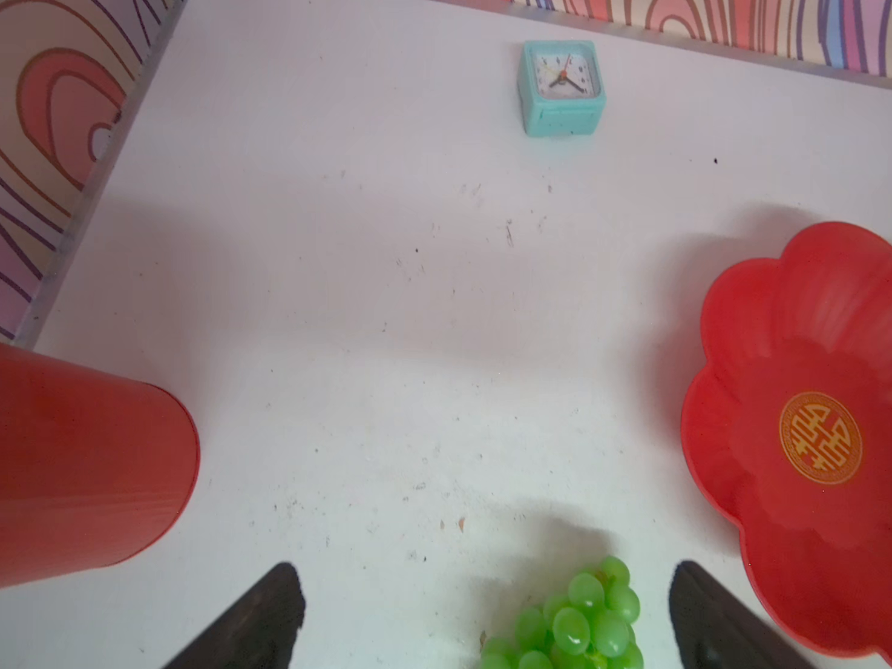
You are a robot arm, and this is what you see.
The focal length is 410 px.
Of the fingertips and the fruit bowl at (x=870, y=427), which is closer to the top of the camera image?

The fruit bowl at (x=870, y=427).

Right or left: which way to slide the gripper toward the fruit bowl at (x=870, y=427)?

Right.

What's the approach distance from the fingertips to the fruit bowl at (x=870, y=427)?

7 inches.

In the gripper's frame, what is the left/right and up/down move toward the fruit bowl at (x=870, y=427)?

Right by 11 inches / down by 3 inches.

